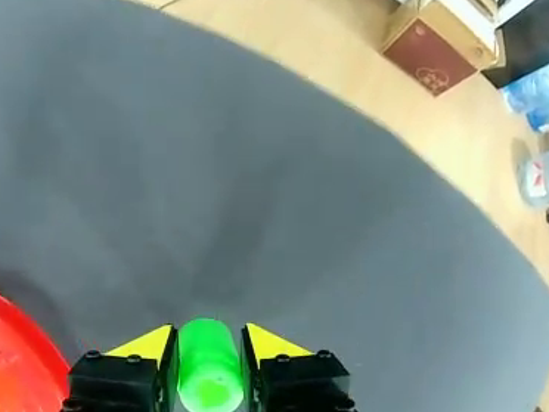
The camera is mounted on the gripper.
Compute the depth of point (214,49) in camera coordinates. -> ~17.2 centimeters
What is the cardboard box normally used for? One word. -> Storage
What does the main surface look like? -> It is a plain dark grey surface with a curved edge.
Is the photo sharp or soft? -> The photo is rather soft and slightly blurry.
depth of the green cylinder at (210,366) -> ~9.6 centimeters
